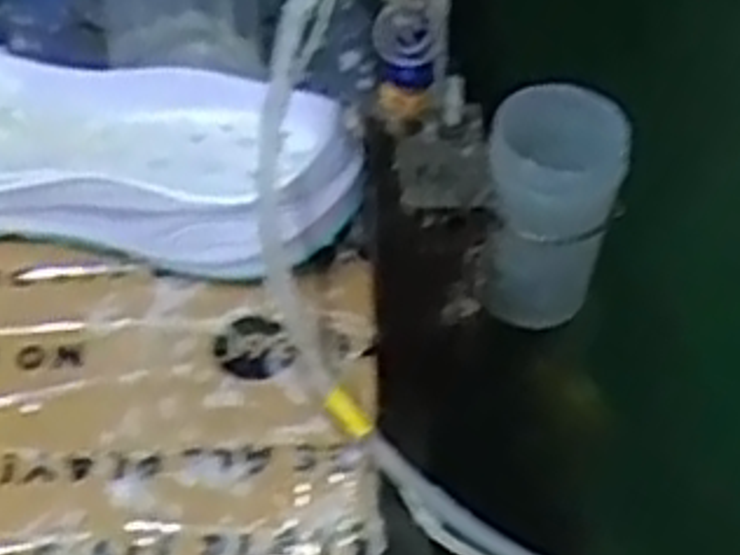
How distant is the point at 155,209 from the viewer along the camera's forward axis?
0.54 meters

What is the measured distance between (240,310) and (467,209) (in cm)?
19.7

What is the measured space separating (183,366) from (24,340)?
0.06 meters

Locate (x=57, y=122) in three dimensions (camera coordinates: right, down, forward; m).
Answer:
(-0.136, -0.067, 0.594)

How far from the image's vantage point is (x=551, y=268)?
29.51 inches

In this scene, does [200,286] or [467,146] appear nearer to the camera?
[200,286]

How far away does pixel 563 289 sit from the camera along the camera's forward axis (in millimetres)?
758

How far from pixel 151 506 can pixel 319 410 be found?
7.2 cm

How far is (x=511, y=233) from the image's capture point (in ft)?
2.42

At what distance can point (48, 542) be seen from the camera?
0.46m

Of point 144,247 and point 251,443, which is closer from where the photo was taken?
point 251,443

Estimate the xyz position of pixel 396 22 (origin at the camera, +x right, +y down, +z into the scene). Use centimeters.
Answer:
(1.3, -11.9, 62.6)

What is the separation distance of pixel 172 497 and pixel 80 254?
13.2 cm

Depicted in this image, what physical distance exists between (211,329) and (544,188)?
0.799 ft

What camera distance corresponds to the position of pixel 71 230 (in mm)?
555

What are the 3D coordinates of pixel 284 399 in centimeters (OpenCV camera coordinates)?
(-3.2, 4.7, 51.1)

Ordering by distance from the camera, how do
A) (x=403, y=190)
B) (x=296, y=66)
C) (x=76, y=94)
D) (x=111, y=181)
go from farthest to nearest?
(x=403, y=190)
(x=76, y=94)
(x=111, y=181)
(x=296, y=66)

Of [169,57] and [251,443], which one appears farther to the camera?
[169,57]

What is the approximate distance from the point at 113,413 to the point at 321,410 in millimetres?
80

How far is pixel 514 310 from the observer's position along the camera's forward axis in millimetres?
783

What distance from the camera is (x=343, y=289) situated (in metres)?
0.55

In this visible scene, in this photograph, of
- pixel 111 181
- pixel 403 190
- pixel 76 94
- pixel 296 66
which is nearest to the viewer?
pixel 296 66

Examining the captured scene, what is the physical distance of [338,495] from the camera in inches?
18.69
